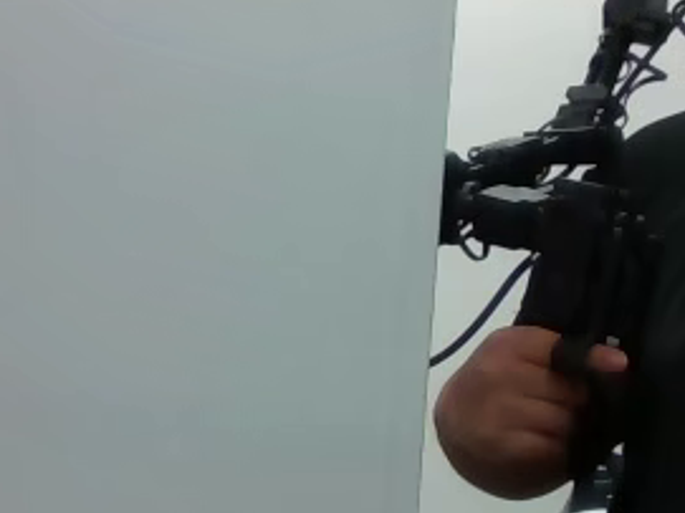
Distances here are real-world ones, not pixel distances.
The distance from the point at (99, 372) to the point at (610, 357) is 29.8 cm.
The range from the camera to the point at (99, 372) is 80.4 cm.
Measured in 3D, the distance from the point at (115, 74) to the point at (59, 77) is 3.0 cm.
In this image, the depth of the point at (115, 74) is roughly 83.4 cm.
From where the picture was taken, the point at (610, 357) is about 89.8 cm away.
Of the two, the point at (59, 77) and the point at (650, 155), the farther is the point at (650, 155).
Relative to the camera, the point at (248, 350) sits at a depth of 81.0 cm.
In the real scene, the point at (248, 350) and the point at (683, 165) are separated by 36.6 cm, point to point.
